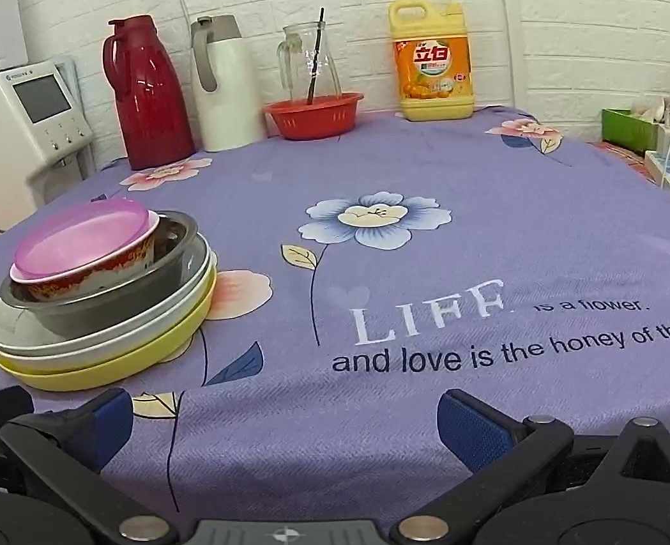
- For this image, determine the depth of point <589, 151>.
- It's 21.0 inches away.
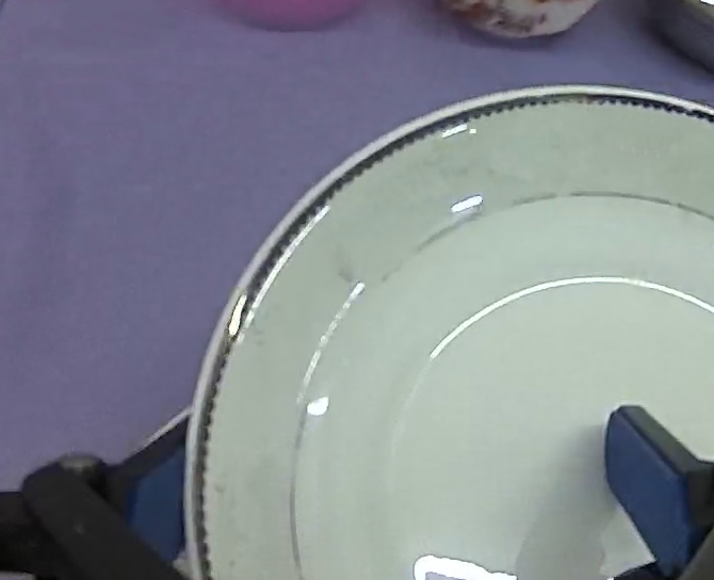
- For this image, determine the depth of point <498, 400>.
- It's 6.1 inches away.
